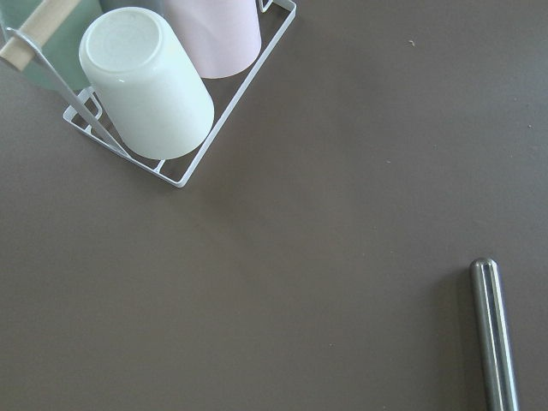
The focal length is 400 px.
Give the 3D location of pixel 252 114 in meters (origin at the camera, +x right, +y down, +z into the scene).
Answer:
(-0.023, -0.095, 0.405)

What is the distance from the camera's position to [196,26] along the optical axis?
27.4 centimetres

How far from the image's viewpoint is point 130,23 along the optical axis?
0.779ft

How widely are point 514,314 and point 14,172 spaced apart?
49.1 centimetres

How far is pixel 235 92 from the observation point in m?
0.408

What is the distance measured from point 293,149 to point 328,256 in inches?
4.38

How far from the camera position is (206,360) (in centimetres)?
35.1

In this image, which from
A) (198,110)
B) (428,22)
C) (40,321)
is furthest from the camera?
(428,22)

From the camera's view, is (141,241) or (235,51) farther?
(141,241)

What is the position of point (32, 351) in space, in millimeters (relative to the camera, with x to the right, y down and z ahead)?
(-212, 126, 347)

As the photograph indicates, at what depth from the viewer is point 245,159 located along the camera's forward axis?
0.394 meters

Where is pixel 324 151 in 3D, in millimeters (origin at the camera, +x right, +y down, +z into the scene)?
(50, -56, 398)

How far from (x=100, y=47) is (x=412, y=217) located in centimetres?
29.9

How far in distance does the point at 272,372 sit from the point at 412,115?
0.286 meters

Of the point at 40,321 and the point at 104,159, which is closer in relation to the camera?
the point at 40,321

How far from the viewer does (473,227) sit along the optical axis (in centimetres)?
38.7

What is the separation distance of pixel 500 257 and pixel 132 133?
0.346 metres

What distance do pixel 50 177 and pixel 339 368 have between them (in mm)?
323

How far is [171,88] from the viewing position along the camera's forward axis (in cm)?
24.9

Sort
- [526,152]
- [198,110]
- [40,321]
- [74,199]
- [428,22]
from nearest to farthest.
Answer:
[198,110], [40,321], [74,199], [526,152], [428,22]

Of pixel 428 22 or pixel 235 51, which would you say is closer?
pixel 235 51

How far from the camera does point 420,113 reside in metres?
0.411

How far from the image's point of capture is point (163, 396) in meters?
0.343
